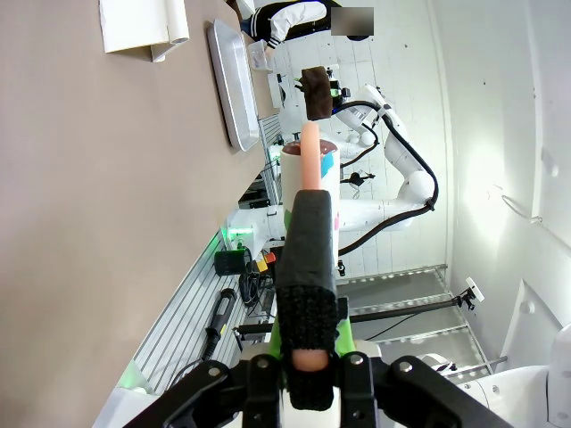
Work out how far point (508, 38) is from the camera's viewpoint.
Point (508, 38) sits about 177.0 centimeters away.
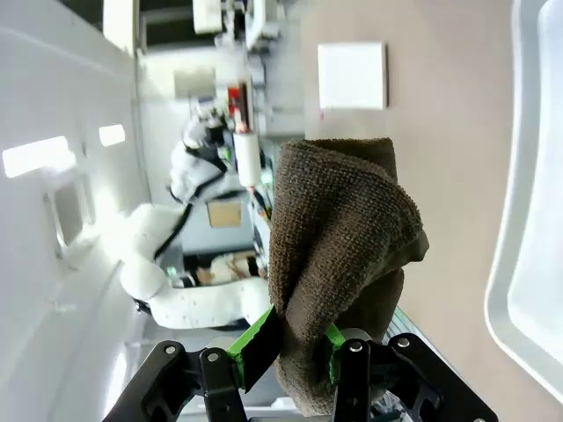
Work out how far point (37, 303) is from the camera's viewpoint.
Point (37, 303) sits about 182.5 centimeters away.
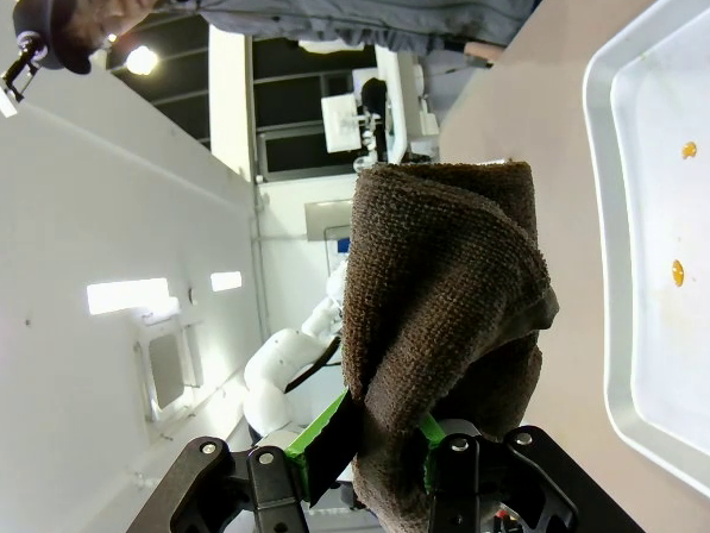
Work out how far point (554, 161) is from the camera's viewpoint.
Point (554, 161) sits about 49.9 centimeters away.
